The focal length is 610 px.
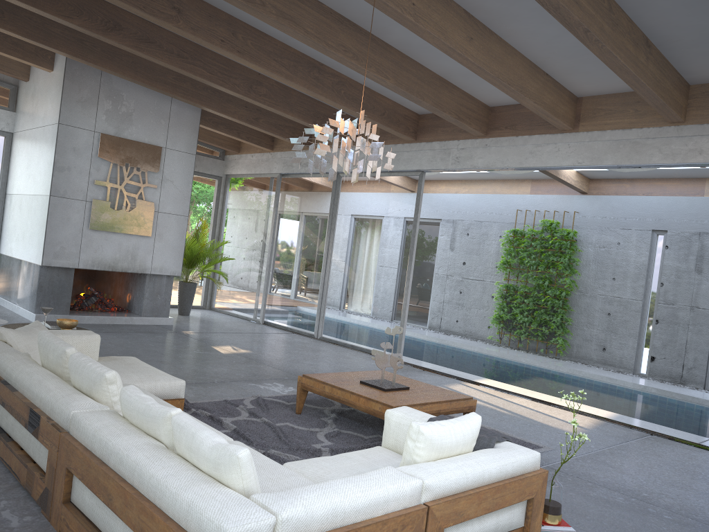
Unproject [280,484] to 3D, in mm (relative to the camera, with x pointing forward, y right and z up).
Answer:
(2821, -342, -1004)

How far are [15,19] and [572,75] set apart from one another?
6.35 metres

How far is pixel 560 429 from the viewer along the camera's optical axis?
5915mm

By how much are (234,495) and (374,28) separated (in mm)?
5192

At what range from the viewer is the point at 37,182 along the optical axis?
8595 mm

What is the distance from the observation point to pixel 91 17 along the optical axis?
21.8ft

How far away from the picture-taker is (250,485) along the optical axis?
221 centimetres

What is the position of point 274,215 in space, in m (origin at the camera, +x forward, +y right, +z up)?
(11.07, -1.44, 0.92)

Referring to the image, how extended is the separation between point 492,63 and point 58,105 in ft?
19.1

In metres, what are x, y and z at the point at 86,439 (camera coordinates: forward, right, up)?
(2.67, -1.16, -0.75)

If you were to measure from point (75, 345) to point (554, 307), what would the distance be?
880cm

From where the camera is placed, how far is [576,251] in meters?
11.3

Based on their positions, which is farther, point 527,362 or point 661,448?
point 527,362

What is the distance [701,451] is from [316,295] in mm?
6046

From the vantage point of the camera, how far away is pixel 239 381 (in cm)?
628

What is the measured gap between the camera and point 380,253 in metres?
9.22

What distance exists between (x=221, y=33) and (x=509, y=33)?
116 inches

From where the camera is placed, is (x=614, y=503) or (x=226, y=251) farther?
(x=226, y=251)

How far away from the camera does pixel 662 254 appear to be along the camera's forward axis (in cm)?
1028

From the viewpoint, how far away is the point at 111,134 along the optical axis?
28.4 ft

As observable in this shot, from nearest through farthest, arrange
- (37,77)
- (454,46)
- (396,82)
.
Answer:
(454,46), (396,82), (37,77)

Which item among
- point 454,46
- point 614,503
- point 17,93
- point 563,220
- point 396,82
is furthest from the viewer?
point 563,220

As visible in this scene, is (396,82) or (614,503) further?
(396,82)
